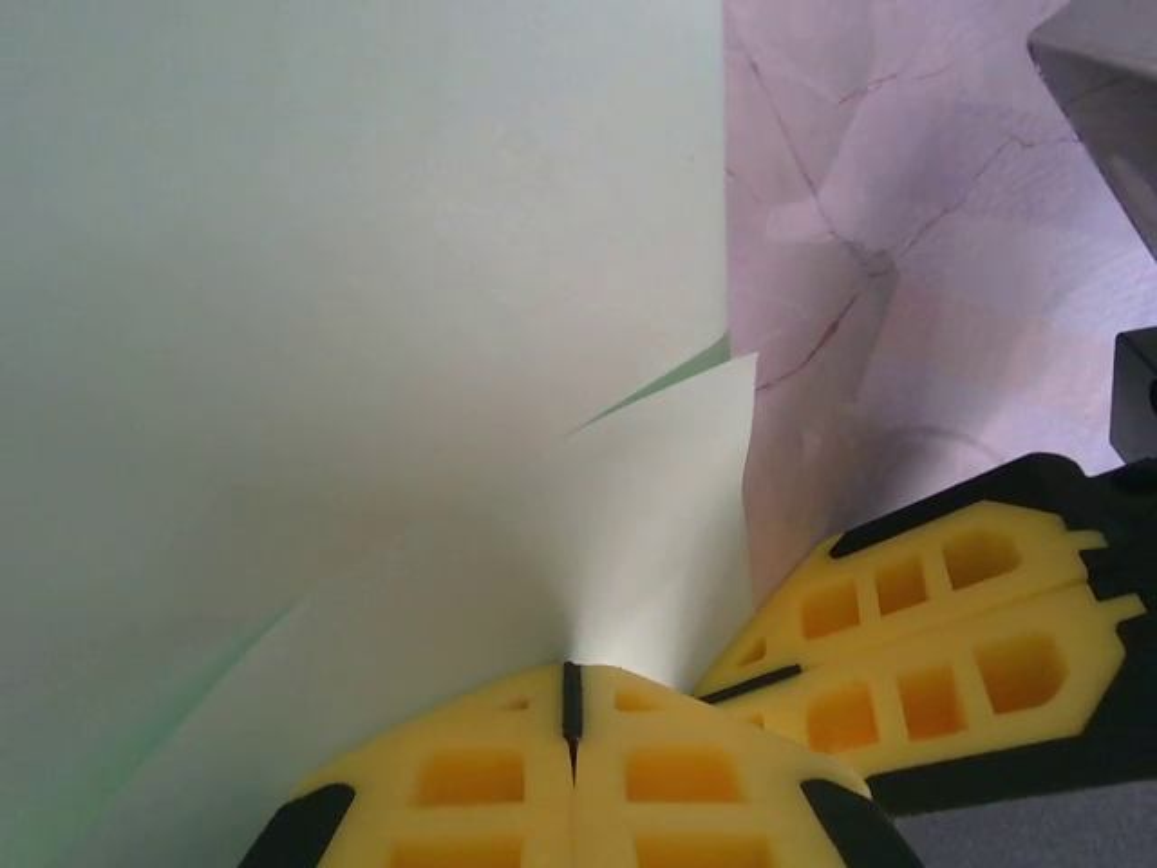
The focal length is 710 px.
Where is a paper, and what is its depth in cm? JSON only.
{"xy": [604, 556], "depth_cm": 9.0}
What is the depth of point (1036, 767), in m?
0.08
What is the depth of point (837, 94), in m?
0.08
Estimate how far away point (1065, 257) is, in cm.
14.5
